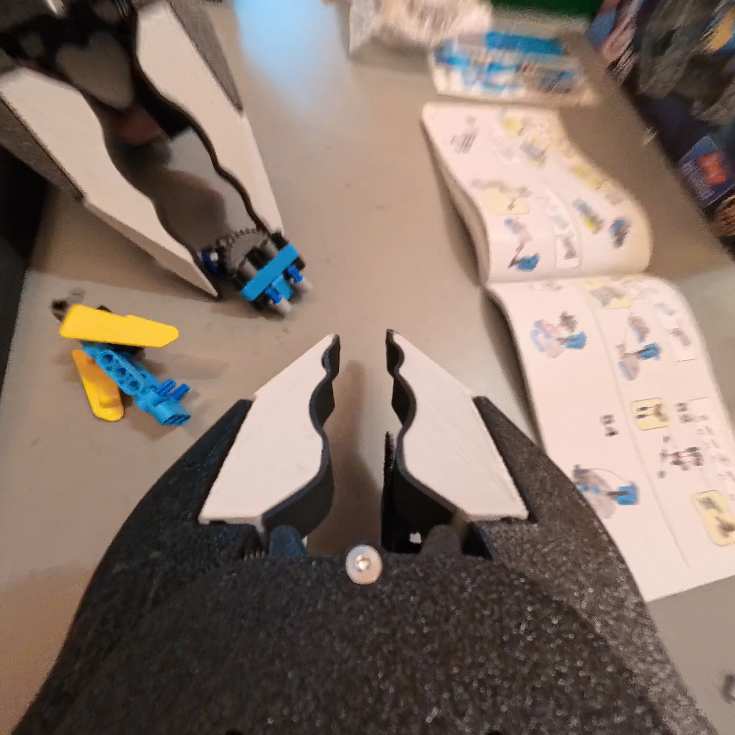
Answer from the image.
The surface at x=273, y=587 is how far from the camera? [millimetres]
49 millimetres
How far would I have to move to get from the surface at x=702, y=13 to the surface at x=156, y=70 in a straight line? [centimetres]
41.7 centimetres
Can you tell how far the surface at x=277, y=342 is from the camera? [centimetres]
17.3 centimetres
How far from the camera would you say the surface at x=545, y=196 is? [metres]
0.215 metres
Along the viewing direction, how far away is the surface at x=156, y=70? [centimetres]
12.7 centimetres
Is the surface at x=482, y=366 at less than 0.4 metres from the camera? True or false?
True
